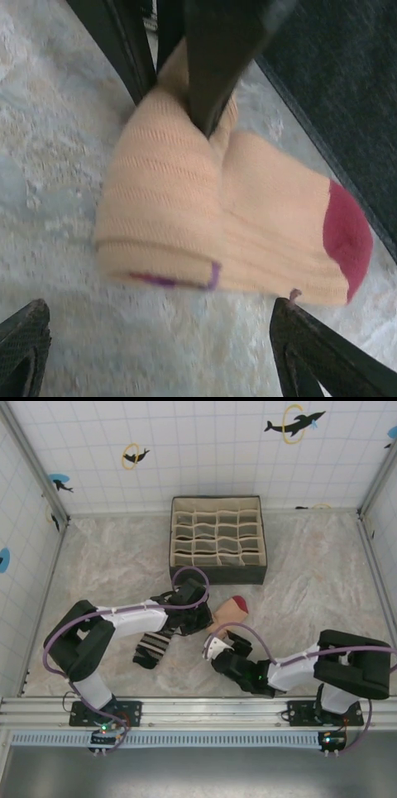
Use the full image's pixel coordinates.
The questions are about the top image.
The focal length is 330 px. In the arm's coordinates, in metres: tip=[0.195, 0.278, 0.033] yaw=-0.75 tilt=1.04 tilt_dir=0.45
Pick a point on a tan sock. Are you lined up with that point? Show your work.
Tan sock: pixel (167, 207)
Going straight down, the gripper lands at: (119, 326)
Gap right in the image ≈ -0.004 m
Gap up in the image ≈ 0.031 m
Image right, in the arm's axes = (cos(yaw), sin(yaw)) = (cos(-0.75), sin(-0.75)) = (0.732, -0.682)
Image up, in the arm's axes = (-sin(yaw), cos(yaw)) = (0.682, 0.732)
Move = gap right * image right + gap up * image up = -0.004 * (0.732, -0.682) + 0.031 * (0.682, 0.732) = (0.018, 0.025) m
New position = tip + move = (0.195, 0.278) + (0.018, 0.025) = (0.213, 0.303) m
Length of the move = sqrt(0.018^2 + 0.025^2) = 0.031 m
Lined up (within 0.02 m)? 0.031 >= 0.02, so no
